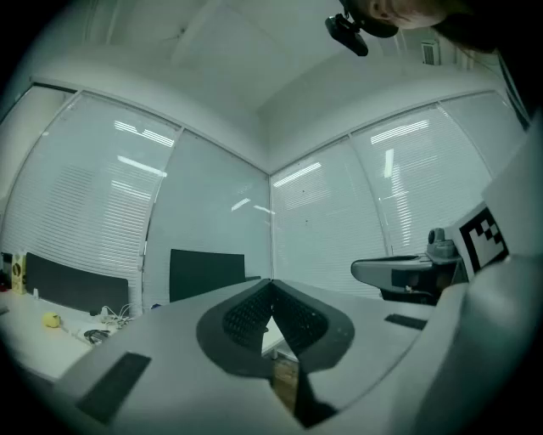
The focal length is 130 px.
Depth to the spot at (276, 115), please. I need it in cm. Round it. roughly 221 centimetres
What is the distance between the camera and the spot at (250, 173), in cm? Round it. roughly 161 centimetres
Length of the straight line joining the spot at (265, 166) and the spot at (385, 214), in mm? roughly 1636 millimetres
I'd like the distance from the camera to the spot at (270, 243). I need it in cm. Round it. roughly 157 centimetres
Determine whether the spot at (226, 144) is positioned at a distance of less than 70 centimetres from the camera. nope
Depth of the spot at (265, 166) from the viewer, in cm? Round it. roughly 187 centimetres
